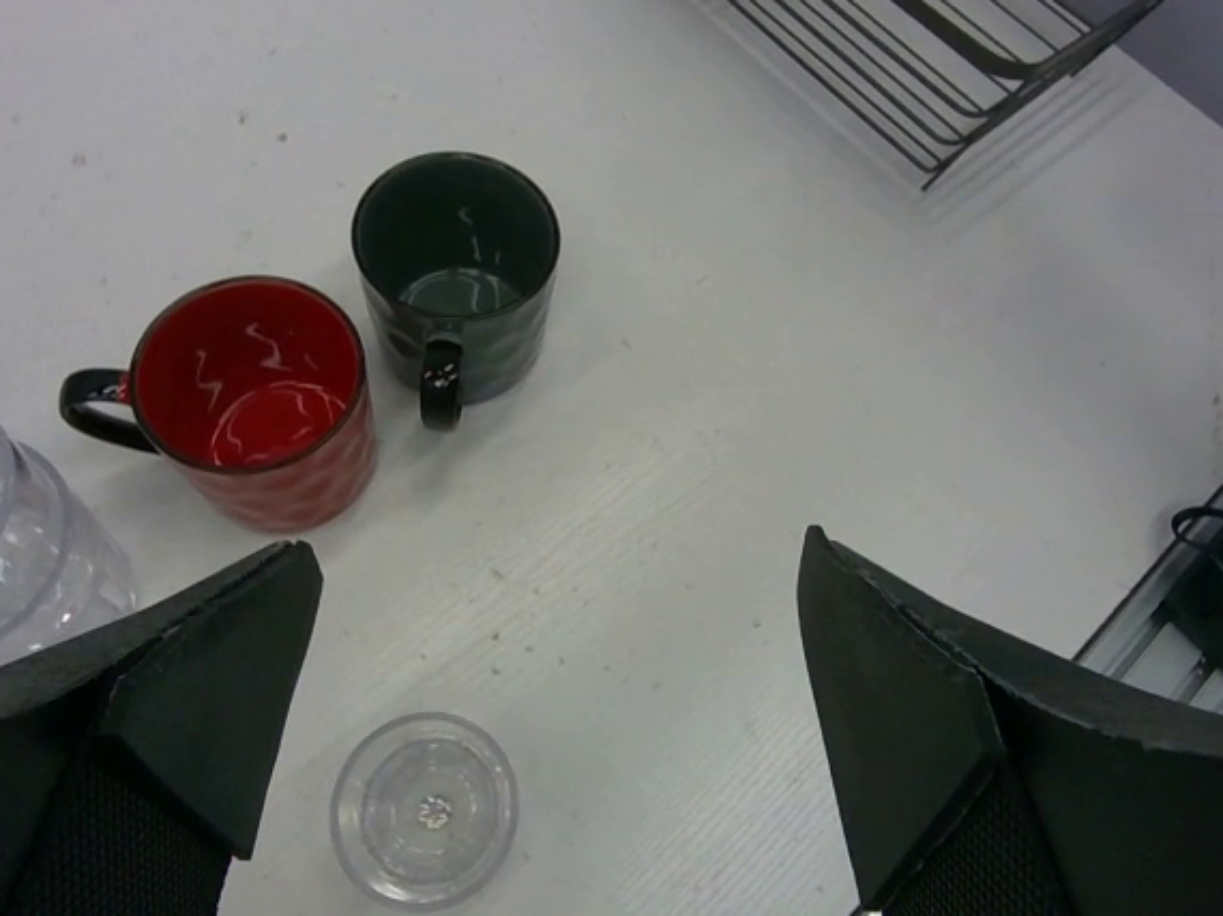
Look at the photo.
How far away from the viewer does the dish rack at x=964, y=50 sit (meters)? 0.426 m
Taking depth into account, what's the distance between the red mug at x=245, y=382 and the dish rack at x=964, y=50 (meters)? 0.395 m
Measure the width of the red mug at x=245, y=382 from the image. Give it in meters. 0.104 m
Depth reading at the red mug at x=245, y=382 (meters)? 0.384 m
